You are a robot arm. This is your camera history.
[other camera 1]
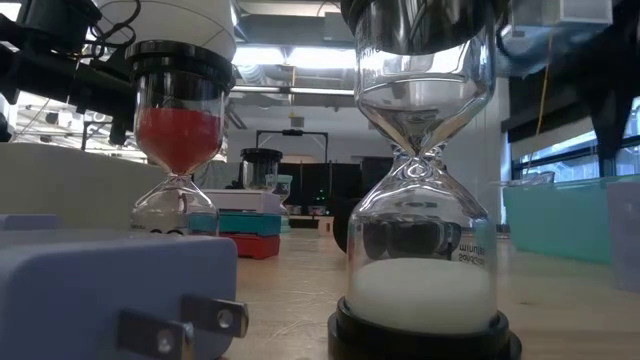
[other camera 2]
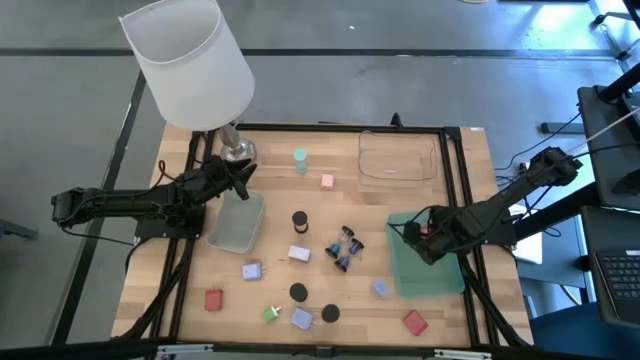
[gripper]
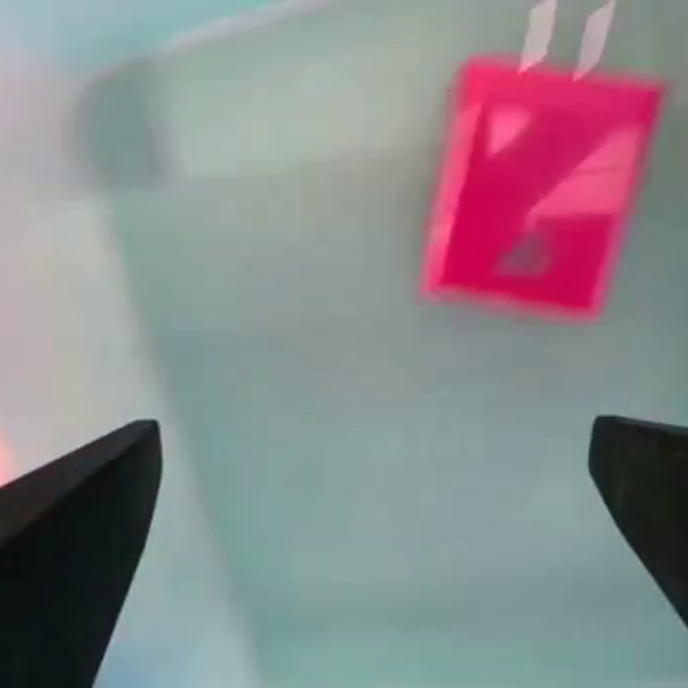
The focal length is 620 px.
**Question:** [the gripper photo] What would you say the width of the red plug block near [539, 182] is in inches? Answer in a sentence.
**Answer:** The red plug block near [539, 182] is roughly 1.7 inches across.

